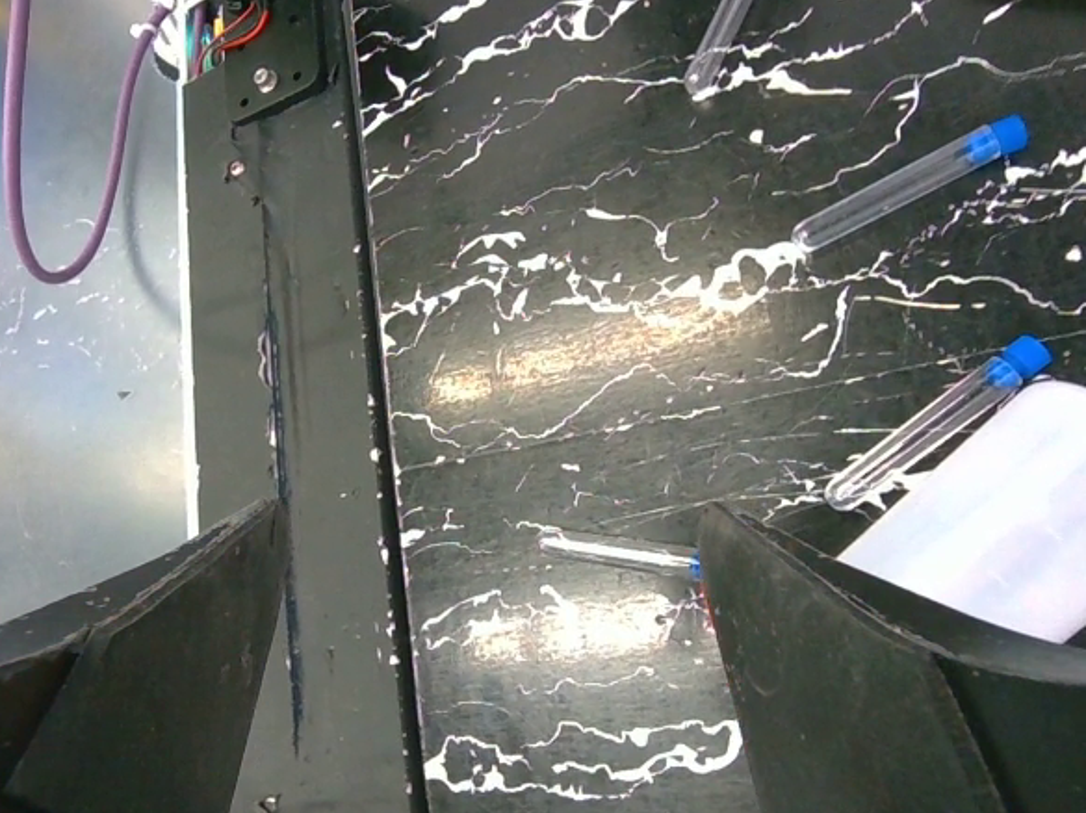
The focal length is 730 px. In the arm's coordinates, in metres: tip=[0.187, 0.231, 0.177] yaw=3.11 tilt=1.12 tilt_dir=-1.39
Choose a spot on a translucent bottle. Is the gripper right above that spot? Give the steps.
Translucent bottle: pixel (1001, 377)
Where the gripper would land: (657, 545)
Gap right in the picture ≈ 0.125 m
Gap up in the picture ≈ 0.055 m
Picture right, in the arm's axes = (cos(yaw), sin(yaw)) = (cos(3.11), sin(3.11)) = (-1.000, 0.032)
Picture up, in the arm's axes = (-sin(yaw), cos(yaw)) = (-0.032, -1.000)
Move = gap right * picture right + gap up * picture up = 0.125 * (-1.000, 0.032) + 0.055 * (-0.032, -1.000) = (-0.127, -0.051) m
New position = tip + move = (0.187, 0.231) + (-0.127, -0.051) = (0.060, 0.180) m
Length of the move = sqrt((-0.127)^2 + (-0.051)^2) = 0.137 m
Lined up (within 0.02 m)? 0.137 >= 0.02, so no
